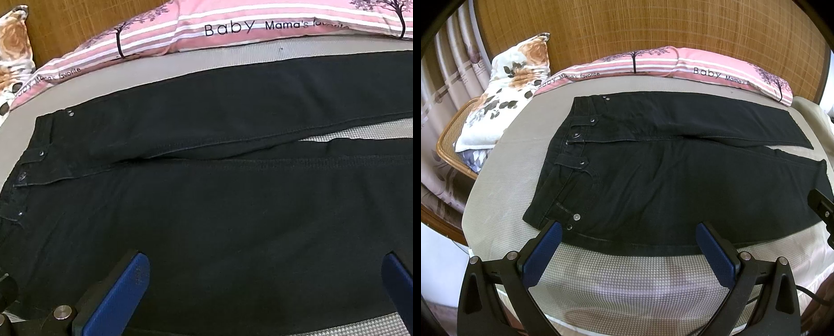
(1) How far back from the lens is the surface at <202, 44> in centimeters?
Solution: About 51 centimeters from the camera.
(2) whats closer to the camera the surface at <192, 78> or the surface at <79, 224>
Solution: The surface at <79, 224>, I think.
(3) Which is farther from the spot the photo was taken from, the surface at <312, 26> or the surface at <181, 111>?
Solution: It would be the surface at <312, 26>.
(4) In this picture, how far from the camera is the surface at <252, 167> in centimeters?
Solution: The depth is 29 centimeters.
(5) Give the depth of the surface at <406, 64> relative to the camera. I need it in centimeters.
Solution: Roughly 36 centimeters.
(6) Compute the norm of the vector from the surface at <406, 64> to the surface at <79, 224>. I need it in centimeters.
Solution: That's roughly 55 centimeters.
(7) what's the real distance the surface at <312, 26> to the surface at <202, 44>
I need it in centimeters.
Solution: Estimated: 22 centimeters.
